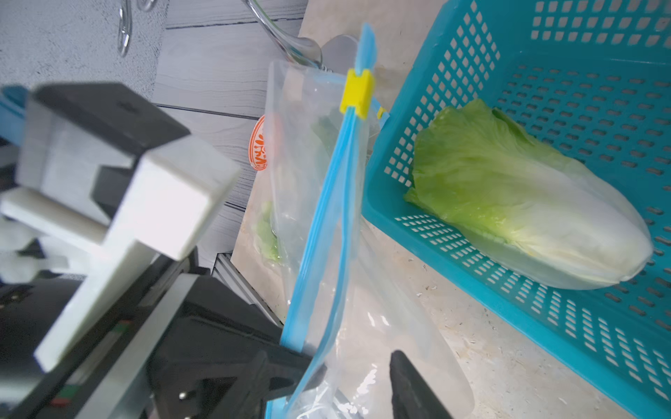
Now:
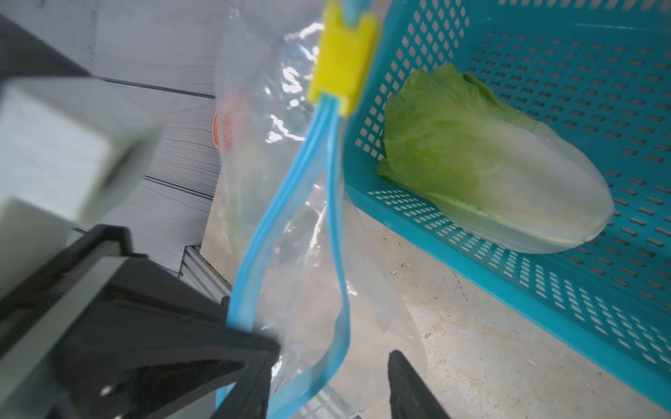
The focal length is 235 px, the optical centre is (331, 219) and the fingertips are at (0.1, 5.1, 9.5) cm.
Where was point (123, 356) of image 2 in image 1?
[197, 368]
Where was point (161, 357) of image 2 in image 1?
[225, 371]
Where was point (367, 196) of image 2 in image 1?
[393, 222]
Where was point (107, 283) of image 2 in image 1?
[184, 299]
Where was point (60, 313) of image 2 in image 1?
[152, 326]
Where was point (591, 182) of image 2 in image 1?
[626, 224]
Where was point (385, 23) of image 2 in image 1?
[416, 63]
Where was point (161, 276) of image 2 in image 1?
[227, 295]
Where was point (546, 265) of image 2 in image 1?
[578, 301]
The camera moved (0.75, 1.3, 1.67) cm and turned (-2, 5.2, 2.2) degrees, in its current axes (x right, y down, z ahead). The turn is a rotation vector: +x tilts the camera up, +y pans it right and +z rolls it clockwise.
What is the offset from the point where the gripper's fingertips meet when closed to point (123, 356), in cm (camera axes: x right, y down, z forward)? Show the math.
Match in image 1: (197, 368)
Lens distortion: small
Corrected for the turn = (197, 368) rotated by (2, -5.2, -2.2) degrees = (177, 370)
Shift in x = 177 − 123 = 54 px
Pixels from centre = 177 − 331 = -154 px
Depth = (focal length × move right − pixels from centre × move ahead) ÷ shift = (235 × 0.75 − (-154) × 1.67) ÷ 54 = (176.25 − (-257.18)) ÷ 54 = 433.43 ÷ 54 = 8.0 cm
Right of the camera ≈ -7.1 cm
Down from the camera ≈ 4.4 cm
Offset = (right, down, depth) − fingertips = (-7.1, 4.4, 8.0) − (0.1, 5.1, 9.5) = (-7.2, -0.7, -1.5) cm
Between the fingers? no
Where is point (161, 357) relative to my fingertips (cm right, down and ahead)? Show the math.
Match in image 1: (225, 371)
Lens distortion: small
Corrected for the turn = (225, 371) rotated by (2, -5.2, -2.2) degrees = (207, 371)
Shift in x = 207 − 161 = 46 px
Pixels from centre = 207 − 331 = -124 px
Depth = (focal length × move right − pixels from centre × move ahead) ÷ shift = (235 × 0.75 − (-124) × 1.67) ÷ 46 = (176.25 − (-207.08)) ÷ 46 = 383.33 ÷ 46 = 8.3 cm
Right of the camera ≈ -6.0 cm
Down from the camera ≈ 4.6 cm
Offset = (right, down, depth) − fingertips = (-6.0, 4.6, 8.3) − (0.1, 5.1, 9.5) = (-6.1, -0.5, -1.2) cm
Between the fingers? no
